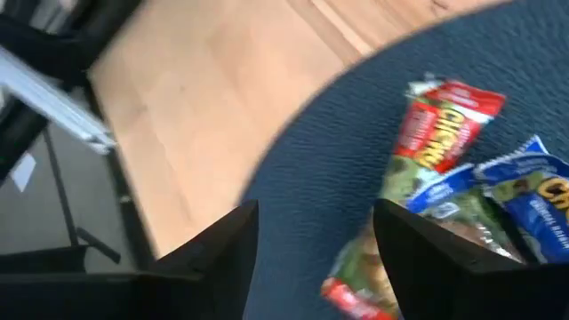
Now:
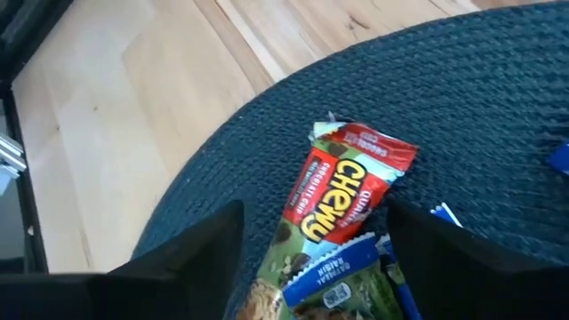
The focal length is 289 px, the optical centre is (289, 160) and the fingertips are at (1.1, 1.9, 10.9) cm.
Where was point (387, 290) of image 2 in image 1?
[487, 205]
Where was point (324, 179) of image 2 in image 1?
[429, 123]
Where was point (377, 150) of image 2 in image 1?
[469, 102]
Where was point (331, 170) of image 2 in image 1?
[434, 116]
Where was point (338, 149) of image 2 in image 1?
[437, 101]
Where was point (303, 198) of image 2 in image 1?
[413, 138]
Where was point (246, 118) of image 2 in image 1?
[340, 87]
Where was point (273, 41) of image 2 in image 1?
[360, 24]
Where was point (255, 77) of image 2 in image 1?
[344, 54]
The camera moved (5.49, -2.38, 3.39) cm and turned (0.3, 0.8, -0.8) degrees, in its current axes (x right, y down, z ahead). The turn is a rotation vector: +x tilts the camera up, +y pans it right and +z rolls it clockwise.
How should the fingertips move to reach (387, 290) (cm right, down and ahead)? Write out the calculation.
Match in image 1: (487, 205)
Lens distortion: small
Without the rotation = (487, 205) rotated by (-0.3, -0.8, 0.8) degrees = (481, 209)
Parallax in x = 481 - 387 = 94 px
Pixels from centre = 481 - 289 = 192 px
Depth = (focal length * move right - pixels from centre * move ahead) / parallax = (289 * 5.49 - 192 * 3.39) / 94 = (1586.61 - 650.88) / 94 = 935.73 / 94 = 10.0 cm
Right of the camera = (x - centre x) * depth / focal length = (387 - 289) * 10.0 / 289 = 3.4 cm
Down from the camera = (y - centre y) * depth / focal length = (290 - 160) * 10.0 / 289 = 4.5 cm
Offset = (right, down, depth) - fingertips = (3.4, 4.5, 10.0) - (1.1, 1.9, 10.9) = (2.3, 2.6, -0.9) cm
Between the fingers? no
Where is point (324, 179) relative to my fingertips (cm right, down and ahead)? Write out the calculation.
Match in image 1: (429, 123)
Lens distortion: small
Without the rotation = (429, 123) rotated by (-0.3, -0.8, 0.8) degrees = (424, 127)
Parallax in x = 424 - 324 = 100 px
Pixels from centre = 424 - 289 = 135 px
Depth = (focal length * move right - pixels from centre * move ahead) / parallax = (289 * 5.49 - 135 * 3.39) / 100 = (1586.61 - 457.65) / 100 = 1128.96 / 100 = 11.3 cm
Right of the camera = (x - centre x) * depth / focal length = (324 - 289) * 11.3 / 289 = 1.4 cm
Down from the camera = (y - centre y) * depth / focal length = (179 - 160) * 11.3 / 289 = 0.7 cm
Offset = (right, down, depth) - fingertips = (1.4, 0.7, 11.3) - (1.1, 1.9, 10.9) = (0.3, -1.2, 0.4) cm
Between the fingers? maybe
